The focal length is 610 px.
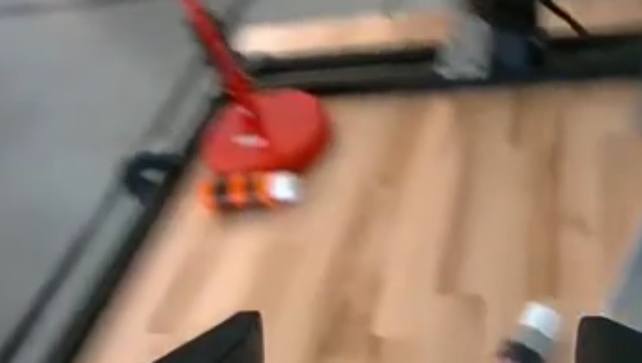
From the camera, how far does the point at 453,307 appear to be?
19.04 inches

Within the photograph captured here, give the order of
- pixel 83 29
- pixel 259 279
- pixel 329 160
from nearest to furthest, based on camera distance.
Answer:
1. pixel 259 279
2. pixel 329 160
3. pixel 83 29

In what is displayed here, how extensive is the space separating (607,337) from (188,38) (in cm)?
297.8

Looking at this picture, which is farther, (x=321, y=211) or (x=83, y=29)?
(x=83, y=29)

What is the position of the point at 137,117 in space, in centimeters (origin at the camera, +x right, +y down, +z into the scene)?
(-73.4, -25.1, 254.5)

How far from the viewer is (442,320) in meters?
0.478

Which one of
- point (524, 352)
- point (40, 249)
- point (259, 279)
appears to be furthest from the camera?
point (40, 249)

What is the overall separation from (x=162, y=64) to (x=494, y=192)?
245.9 cm

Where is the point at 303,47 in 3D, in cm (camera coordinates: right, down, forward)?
(-2.2, -17.9, 84.7)

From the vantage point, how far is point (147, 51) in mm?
2933

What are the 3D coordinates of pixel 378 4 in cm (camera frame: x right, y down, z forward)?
(25.1, -75.3, 267.3)

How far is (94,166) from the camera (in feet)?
7.779

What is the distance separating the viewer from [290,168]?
2.142 feet

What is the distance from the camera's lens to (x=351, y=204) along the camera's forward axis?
0.606 metres

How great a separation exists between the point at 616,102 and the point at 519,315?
27.3cm

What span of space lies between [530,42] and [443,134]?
0.134 metres

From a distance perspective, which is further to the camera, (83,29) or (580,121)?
(83,29)

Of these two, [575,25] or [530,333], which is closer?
[530,333]

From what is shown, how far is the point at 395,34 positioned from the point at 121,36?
2.601m

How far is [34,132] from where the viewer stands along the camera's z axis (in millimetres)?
2682

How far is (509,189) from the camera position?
55.9 centimetres

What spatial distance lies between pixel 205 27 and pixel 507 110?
1.075 feet

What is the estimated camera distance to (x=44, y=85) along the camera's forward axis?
297.4 centimetres
